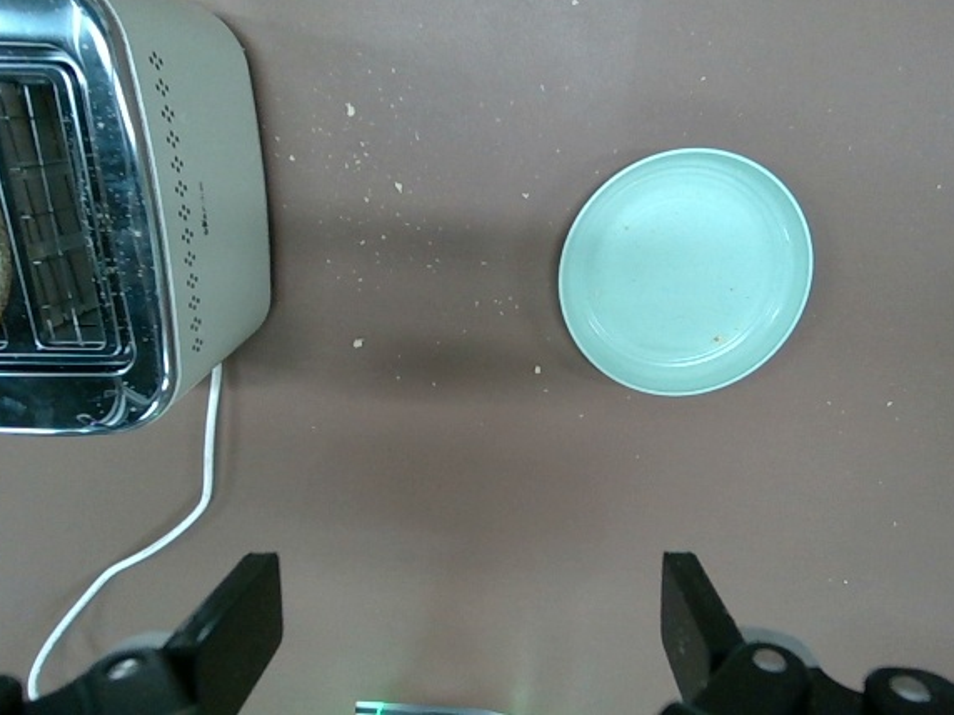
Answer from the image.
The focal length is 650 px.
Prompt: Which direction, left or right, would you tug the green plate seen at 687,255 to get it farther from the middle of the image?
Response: right

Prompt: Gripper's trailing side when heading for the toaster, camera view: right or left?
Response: right

